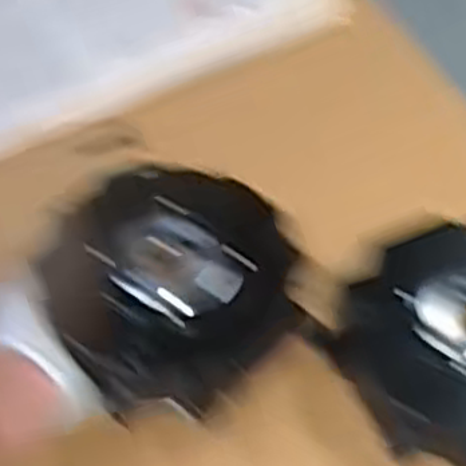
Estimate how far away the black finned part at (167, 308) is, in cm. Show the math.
Edge pixels: (32, 263), (301, 261)
Actual size ≈ 17.5 cm
Apparent size = √((301 - 32)² + (263 - 261)²) = 269 px
Focal length ≈ 950 px
Distance = focal length × actual size / apparent size = 950 × 17.5 / 269 = 61.8 cm
